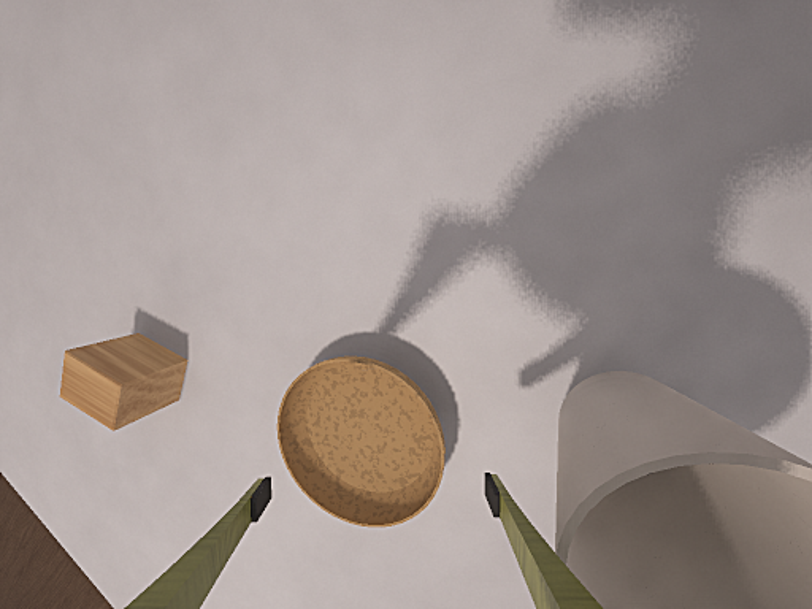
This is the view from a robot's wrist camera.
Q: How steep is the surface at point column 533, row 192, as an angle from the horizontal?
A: 0°
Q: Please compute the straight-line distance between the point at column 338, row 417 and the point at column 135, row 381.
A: 12.7 centimeters
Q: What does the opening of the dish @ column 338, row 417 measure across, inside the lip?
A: 9.8 centimeters
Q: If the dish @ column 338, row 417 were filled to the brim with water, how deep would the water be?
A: 1.8 centimeters
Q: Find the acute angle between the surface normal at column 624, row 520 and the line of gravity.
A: 82°
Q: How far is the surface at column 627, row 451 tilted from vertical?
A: 8°
